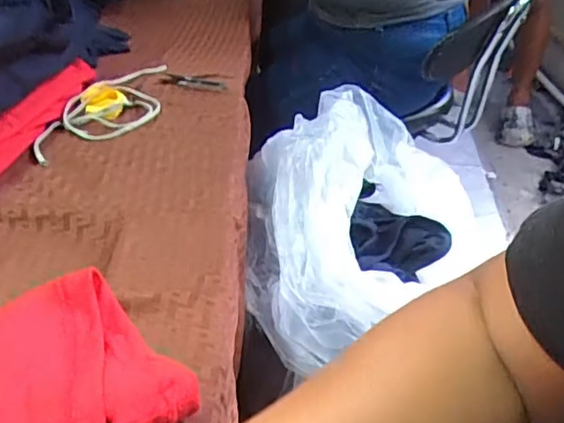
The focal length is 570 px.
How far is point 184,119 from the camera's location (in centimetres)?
71.2

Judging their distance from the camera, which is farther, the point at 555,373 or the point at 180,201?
the point at 180,201

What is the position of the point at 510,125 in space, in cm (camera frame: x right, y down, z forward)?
(82.3, -31.1, 209.0)

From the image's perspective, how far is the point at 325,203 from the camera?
612 mm

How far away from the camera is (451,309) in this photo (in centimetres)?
31.0

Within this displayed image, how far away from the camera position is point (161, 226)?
1.661ft

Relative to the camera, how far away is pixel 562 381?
0.268 meters

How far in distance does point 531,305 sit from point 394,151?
2.595 feet

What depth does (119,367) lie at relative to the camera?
34.1 centimetres

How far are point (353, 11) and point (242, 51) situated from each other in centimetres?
26.7

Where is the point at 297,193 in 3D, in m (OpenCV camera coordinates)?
(0.018, -0.021, 0.647)

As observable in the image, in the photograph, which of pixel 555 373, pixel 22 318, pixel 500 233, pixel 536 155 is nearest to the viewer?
pixel 555 373

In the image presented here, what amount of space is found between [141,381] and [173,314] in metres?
0.090

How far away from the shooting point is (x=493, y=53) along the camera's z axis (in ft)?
3.457

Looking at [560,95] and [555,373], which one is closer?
[555,373]

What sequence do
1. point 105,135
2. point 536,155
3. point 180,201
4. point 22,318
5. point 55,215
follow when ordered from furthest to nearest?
1. point 536,155
2. point 105,135
3. point 180,201
4. point 55,215
5. point 22,318

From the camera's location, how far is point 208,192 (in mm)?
580

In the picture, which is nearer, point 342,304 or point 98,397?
point 98,397

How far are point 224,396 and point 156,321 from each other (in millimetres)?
73

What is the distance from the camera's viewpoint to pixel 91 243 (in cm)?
50.0

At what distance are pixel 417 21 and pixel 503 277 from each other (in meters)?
0.891

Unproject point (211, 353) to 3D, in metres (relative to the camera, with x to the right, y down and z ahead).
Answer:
(-0.049, 0.099, 0.392)

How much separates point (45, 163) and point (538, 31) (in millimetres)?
2033
